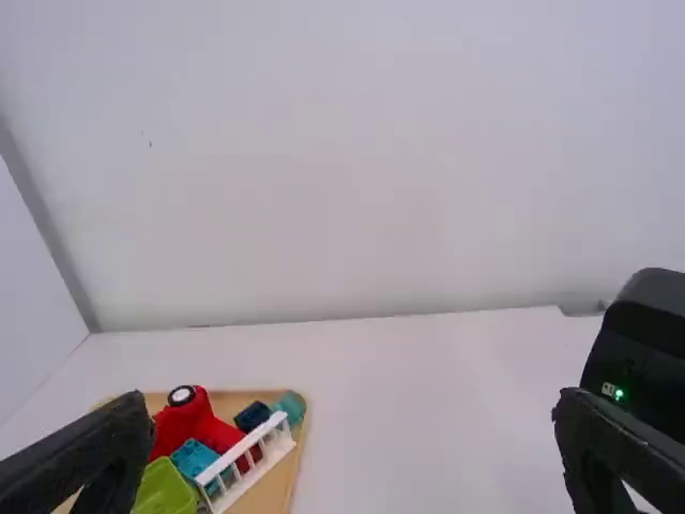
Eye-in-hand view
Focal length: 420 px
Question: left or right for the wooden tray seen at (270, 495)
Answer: My answer: left.

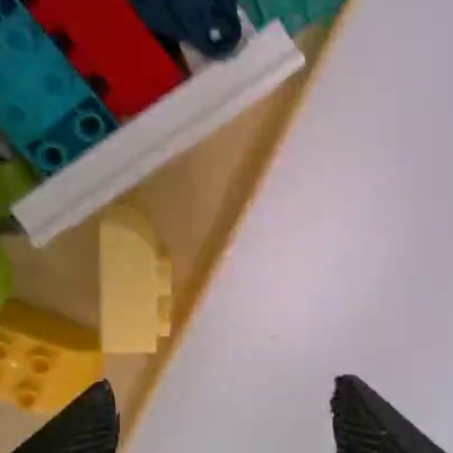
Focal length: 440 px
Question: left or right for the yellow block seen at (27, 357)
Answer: My answer: left.

